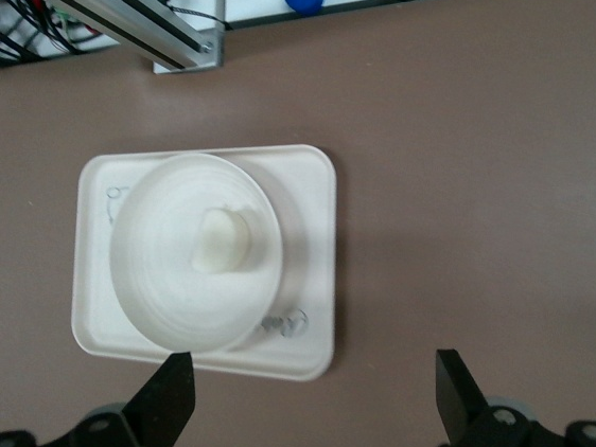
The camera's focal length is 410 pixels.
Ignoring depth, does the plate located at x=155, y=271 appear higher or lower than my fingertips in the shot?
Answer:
Higher.
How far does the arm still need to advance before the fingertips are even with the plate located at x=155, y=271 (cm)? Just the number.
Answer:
27.2
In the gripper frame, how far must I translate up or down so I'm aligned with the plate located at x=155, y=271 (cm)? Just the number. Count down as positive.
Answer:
+4.0
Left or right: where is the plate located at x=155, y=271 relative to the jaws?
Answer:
left
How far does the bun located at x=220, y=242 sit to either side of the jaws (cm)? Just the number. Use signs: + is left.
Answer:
+10.7
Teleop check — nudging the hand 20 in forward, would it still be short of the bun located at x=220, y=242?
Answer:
No.
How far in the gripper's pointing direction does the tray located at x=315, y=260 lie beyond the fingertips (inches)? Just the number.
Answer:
8.8
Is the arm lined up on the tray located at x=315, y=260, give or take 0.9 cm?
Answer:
No.
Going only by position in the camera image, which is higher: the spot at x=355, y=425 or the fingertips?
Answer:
The fingertips.
